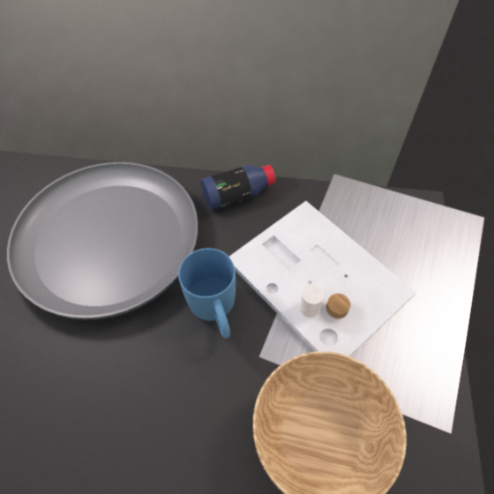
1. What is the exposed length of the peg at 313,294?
4.1 centimeters
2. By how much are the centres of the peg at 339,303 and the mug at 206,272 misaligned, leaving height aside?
17.2 centimeters
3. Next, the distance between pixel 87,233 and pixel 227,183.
22.6 centimeters
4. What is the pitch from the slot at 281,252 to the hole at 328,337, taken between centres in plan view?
14.2 centimeters
